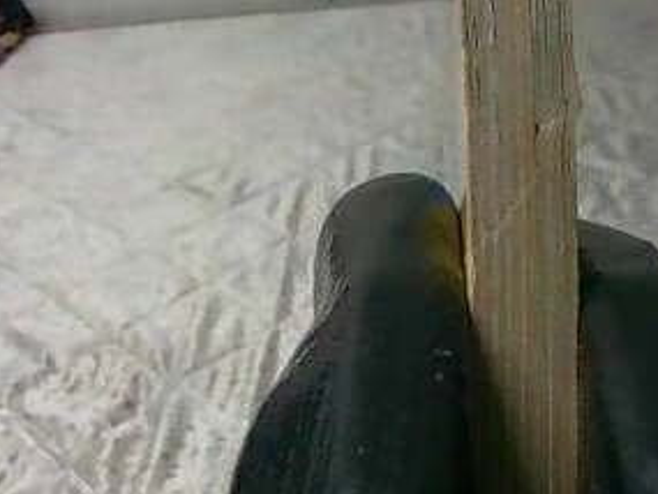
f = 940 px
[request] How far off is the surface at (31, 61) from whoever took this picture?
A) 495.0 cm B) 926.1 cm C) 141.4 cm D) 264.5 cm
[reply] C) 141.4 cm
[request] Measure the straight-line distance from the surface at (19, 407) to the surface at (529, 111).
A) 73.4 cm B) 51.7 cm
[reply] A) 73.4 cm
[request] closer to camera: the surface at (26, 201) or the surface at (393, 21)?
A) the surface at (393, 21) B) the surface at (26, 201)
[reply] B) the surface at (26, 201)
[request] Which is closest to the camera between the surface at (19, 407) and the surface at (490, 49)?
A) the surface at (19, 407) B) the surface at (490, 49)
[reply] B) the surface at (490, 49)
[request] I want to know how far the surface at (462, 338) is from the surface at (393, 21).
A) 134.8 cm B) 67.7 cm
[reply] A) 134.8 cm
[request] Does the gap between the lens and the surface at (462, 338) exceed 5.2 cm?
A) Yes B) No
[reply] A) Yes
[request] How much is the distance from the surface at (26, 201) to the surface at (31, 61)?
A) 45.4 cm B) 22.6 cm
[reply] A) 45.4 cm
